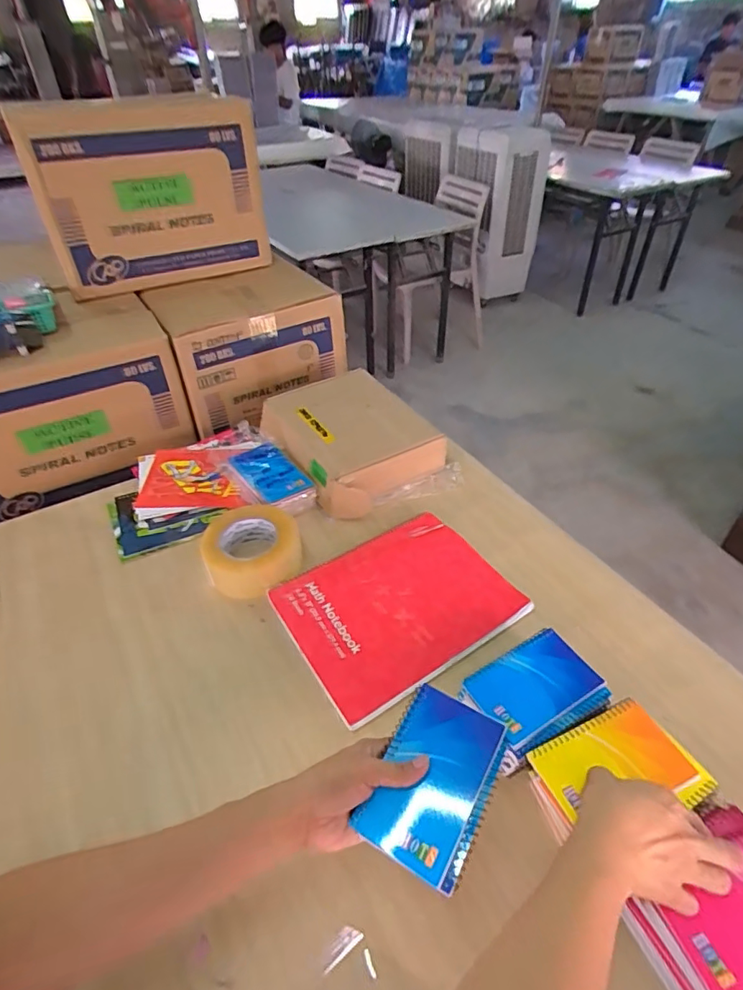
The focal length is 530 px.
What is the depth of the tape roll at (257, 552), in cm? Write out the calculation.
Edge pixels: (200, 552), (302, 552)
Real span ≈ 14.1 cm
Span in pixels = 302 - 200 = 102 px
Depth = focal length * real span / span in pixels = 530 * 14.1 / 102 = 73.3 cm
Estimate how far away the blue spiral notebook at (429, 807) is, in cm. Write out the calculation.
Edge pixels: (475, 709), (396, 863)
Real span ≈ 14.4 cm
Span in pixels = sqrt((475 - 396)^2 + (863 - 709)^2) = 173 px
Depth = focal length * real span / span in pixels = 530 * 14.4 / 173 = 44.1 cm
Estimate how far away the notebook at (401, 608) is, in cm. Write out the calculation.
Edge pixels: (306, 664), (480, 554)
Real span ≈ 26.1 cm
Span in pixels = sqrt((480 - 306)^2 + (664 - 554)^2) = 206 px
Depth = focal length * real span / span in pixels = 530 * 26.1 / 206 = 67.2 cm
